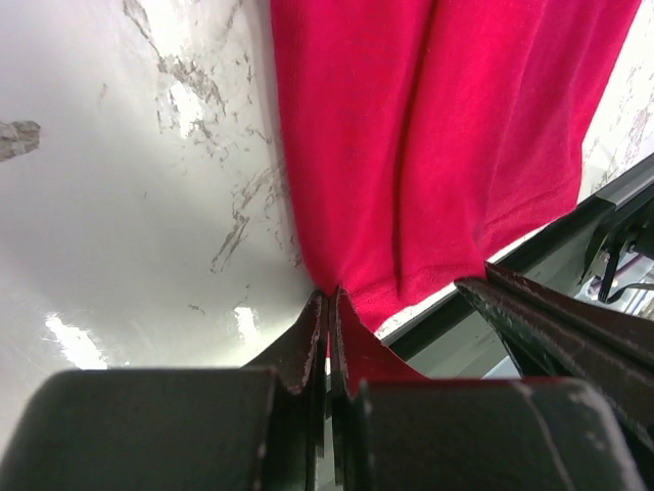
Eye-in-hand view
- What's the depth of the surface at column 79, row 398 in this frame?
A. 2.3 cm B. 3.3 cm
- B
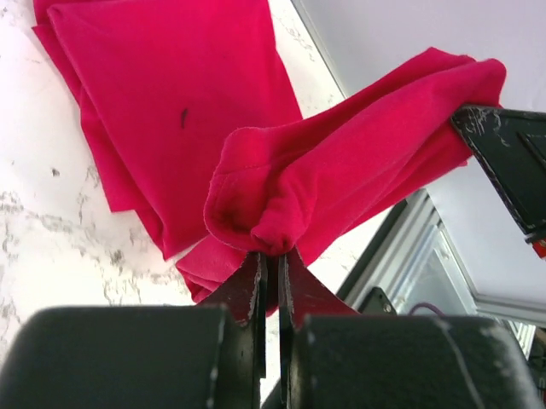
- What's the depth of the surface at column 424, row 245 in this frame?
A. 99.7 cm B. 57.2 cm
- B
